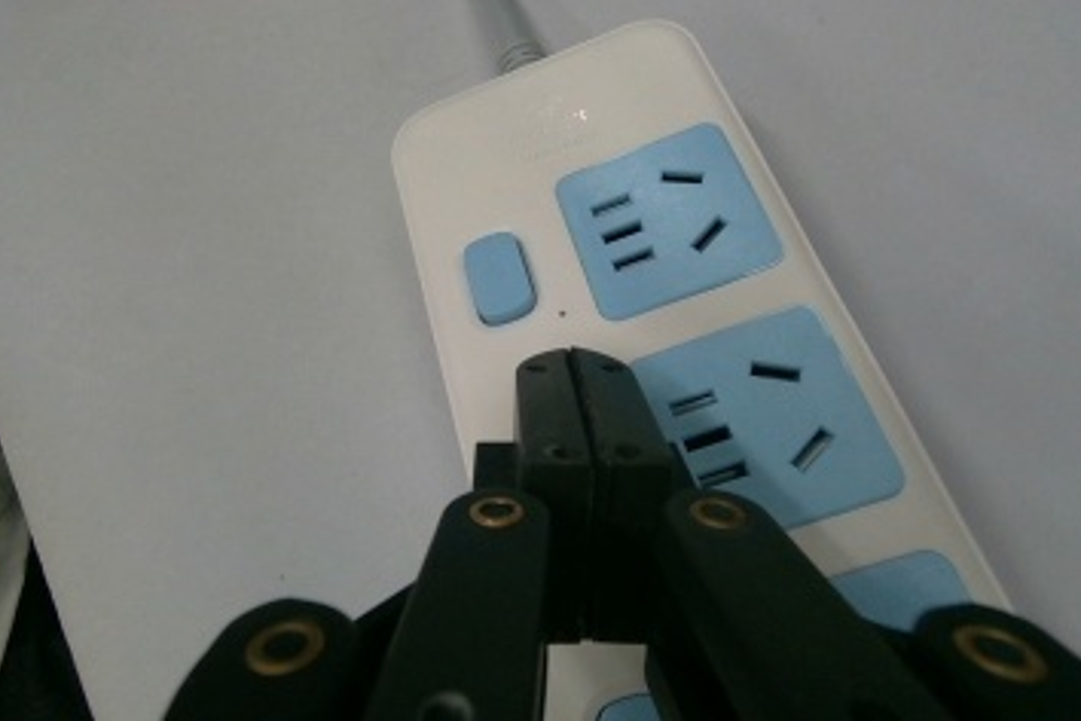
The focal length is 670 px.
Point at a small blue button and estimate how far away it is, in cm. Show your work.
Location: (502, 291)
Edges: (472, 286), (527, 270)
Size in the image = √((527 - 472)² + (286 - 270)²) = 57 px
Actual size ≈ 1.1 cm
Distance = focal length · actual size / size in the image = 670 · 1.1 / 57 = 12.9 cm
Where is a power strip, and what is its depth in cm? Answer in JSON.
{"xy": [612, 239], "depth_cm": 12.5}
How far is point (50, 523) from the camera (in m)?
0.170
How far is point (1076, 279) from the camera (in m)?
0.128
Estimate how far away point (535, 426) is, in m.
0.080
